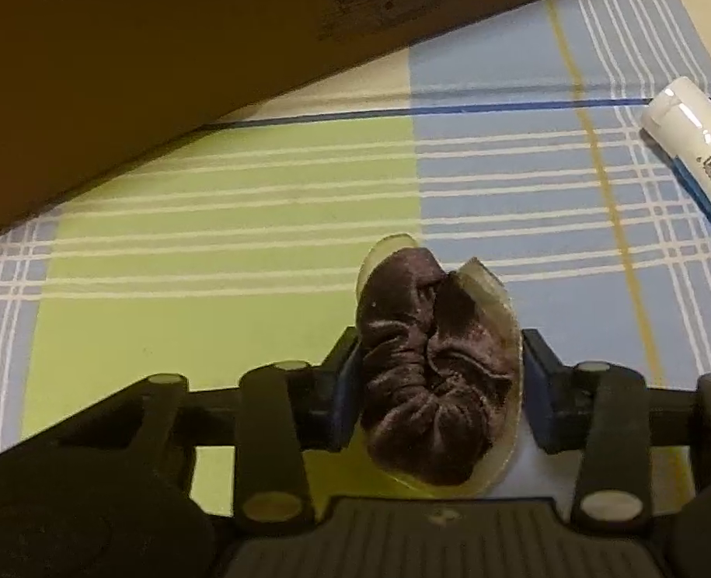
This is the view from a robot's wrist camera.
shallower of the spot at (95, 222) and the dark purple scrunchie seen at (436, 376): The dark purple scrunchie seen at (436, 376).
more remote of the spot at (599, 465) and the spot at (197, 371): The spot at (197, 371).
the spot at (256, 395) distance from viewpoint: 10 cm.
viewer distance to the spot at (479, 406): 14 cm.
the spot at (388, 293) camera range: 14 cm.
